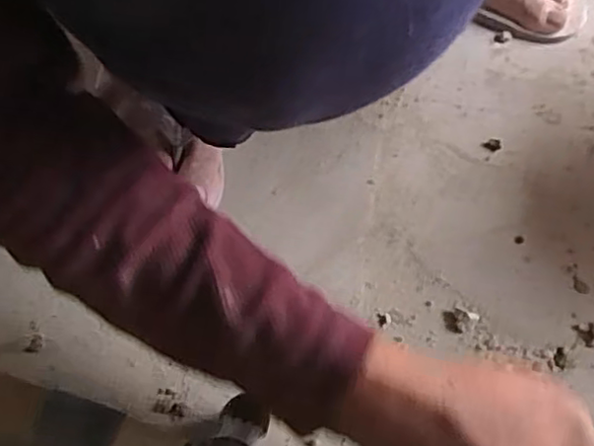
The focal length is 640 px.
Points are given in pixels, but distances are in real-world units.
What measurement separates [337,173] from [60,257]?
0.260 meters

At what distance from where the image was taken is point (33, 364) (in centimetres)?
36.7

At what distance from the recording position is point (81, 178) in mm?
260

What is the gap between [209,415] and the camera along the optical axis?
37.3 centimetres

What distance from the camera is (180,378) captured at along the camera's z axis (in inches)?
14.93

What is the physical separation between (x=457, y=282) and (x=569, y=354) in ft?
0.266

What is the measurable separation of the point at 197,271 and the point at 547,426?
0.148m

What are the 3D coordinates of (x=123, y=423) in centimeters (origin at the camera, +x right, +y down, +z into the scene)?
(-9.5, 10.9, 33.4)

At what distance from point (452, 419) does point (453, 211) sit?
0.254 m

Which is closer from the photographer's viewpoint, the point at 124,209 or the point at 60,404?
the point at 124,209

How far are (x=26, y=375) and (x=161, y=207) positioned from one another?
0.169m

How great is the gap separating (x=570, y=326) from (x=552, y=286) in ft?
0.097

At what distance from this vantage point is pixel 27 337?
37.8 centimetres

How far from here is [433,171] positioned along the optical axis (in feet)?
1.631

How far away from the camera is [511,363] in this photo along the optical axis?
417 millimetres

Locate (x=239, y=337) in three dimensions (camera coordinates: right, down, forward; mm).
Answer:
(-24, 46, 252)

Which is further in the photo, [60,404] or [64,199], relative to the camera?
[60,404]

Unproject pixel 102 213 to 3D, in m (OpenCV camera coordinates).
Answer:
(-0.080, -0.003, 0.257)

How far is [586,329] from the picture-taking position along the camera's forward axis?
1.440 ft

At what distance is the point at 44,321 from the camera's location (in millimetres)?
387
